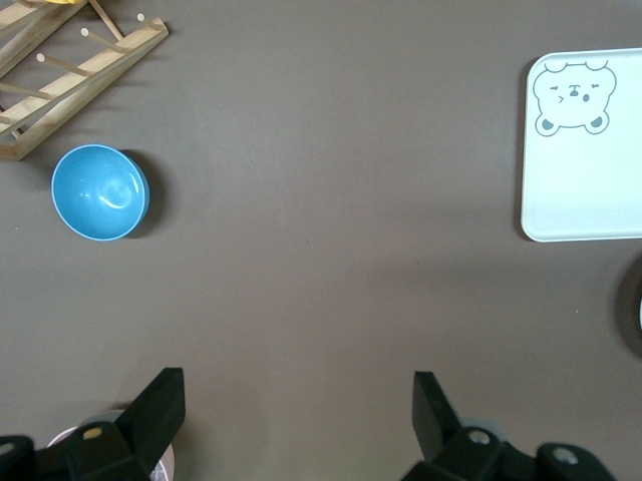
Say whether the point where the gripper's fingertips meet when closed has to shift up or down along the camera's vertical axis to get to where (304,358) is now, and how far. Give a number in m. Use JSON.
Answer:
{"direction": "down", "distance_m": 0.122}

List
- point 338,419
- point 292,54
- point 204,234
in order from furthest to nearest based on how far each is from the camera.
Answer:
point 338,419 > point 204,234 > point 292,54

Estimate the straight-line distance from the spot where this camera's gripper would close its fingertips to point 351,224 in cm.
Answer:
44.1

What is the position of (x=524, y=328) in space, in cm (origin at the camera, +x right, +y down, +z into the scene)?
(31.8, 13.2, 61.4)

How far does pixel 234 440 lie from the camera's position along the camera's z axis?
0.660 meters

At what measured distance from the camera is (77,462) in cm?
9.3

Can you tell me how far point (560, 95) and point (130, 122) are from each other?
62.7 centimetres

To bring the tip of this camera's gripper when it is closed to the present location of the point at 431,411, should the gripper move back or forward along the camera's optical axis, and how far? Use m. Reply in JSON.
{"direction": "back", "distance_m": 0.042}

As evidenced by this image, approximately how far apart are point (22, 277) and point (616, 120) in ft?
3.075

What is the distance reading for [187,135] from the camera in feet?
1.888

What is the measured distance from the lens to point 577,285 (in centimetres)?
60.0

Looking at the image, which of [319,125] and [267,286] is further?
[267,286]

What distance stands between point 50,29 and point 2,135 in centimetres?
16.9

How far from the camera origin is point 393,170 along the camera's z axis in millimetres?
577

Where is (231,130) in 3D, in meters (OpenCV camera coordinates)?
(-0.137, -0.169, 0.573)

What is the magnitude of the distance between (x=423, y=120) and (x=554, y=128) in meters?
0.189

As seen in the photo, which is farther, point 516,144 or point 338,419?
point 338,419

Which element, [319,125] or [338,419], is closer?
[319,125]

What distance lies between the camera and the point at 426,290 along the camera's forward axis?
607 mm

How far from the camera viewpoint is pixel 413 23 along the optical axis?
542 mm

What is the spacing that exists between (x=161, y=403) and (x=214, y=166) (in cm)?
49.6

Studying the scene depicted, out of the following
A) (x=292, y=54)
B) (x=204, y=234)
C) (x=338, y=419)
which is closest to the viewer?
(x=292, y=54)

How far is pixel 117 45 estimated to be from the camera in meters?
0.516

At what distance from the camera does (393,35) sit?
1.788 feet

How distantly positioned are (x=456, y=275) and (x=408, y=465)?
34.2 cm

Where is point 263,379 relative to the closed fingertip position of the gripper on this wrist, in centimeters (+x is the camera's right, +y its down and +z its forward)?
(-9.0, 15.9, 47.5)

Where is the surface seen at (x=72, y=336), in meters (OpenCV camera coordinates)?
(-0.414, 0.150, 0.635)
